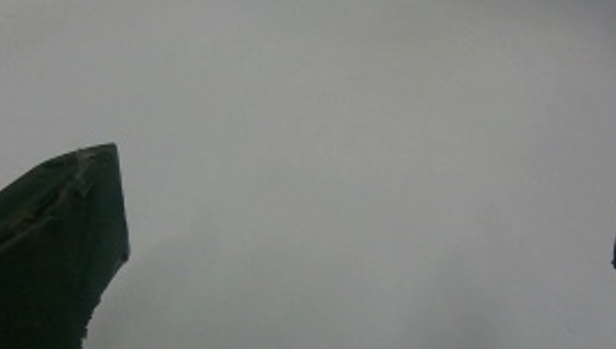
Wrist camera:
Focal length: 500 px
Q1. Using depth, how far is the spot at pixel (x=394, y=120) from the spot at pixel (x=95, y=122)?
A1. About 0.128 meters, straight-line.

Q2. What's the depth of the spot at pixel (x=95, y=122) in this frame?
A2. The spot at pixel (x=95, y=122) sits about 0.213 meters away.

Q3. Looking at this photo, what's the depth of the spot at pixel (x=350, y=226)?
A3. Estimated at 0.182 meters.

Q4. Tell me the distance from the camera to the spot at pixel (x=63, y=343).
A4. 0.072 meters from the camera.

